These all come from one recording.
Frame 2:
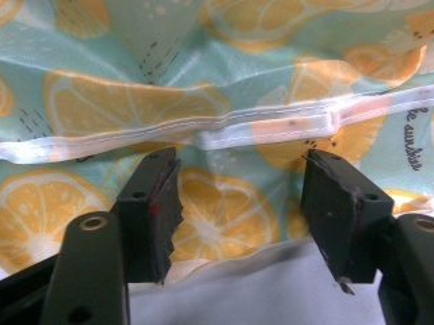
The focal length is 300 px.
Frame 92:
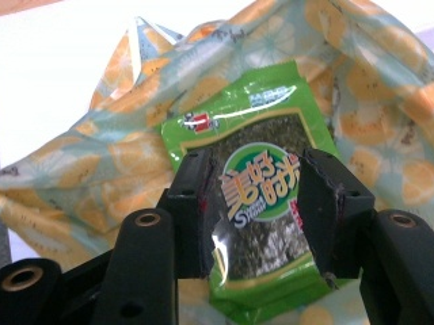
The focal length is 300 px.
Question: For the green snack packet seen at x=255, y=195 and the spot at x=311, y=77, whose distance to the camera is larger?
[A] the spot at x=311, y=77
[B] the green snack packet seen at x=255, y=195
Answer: [A]

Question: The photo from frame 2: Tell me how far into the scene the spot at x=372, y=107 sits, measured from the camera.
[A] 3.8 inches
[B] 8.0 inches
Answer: [A]

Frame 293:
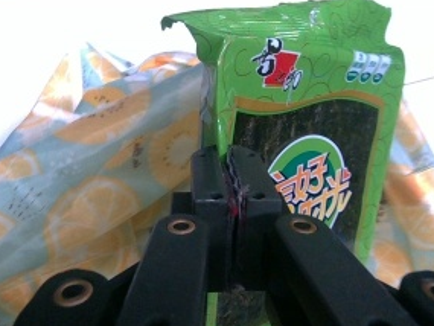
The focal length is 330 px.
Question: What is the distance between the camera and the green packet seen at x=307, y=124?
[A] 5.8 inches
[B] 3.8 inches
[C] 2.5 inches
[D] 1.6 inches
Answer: [A]

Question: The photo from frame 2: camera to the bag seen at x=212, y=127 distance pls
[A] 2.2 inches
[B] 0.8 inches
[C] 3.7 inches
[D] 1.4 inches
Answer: [C]

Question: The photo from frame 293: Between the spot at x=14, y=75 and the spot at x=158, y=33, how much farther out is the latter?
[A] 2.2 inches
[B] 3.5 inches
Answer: [A]

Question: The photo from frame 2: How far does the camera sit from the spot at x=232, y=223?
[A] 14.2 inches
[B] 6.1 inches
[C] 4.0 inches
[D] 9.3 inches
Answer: [C]

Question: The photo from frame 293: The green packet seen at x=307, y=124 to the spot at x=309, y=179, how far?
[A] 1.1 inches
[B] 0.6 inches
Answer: [A]

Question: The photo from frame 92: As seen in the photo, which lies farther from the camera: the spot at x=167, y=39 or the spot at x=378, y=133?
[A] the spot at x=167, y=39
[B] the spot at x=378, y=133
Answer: [A]

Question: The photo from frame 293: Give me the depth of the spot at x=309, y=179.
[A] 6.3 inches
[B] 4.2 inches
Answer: [A]

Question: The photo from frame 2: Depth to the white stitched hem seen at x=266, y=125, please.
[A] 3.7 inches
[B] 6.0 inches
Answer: [A]

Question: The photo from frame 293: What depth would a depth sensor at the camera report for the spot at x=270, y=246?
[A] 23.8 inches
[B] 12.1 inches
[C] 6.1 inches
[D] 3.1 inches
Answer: [D]

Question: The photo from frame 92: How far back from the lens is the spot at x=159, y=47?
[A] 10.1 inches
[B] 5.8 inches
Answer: [A]

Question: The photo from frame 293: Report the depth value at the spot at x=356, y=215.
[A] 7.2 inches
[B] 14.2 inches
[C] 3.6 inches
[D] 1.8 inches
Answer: [A]

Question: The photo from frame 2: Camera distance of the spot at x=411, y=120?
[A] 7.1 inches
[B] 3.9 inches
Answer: [B]

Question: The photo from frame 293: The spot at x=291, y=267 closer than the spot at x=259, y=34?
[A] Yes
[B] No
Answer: [A]

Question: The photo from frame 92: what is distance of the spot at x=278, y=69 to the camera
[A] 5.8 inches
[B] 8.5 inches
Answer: [B]

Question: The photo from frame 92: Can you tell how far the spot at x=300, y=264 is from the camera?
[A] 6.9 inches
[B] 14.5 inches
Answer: [A]

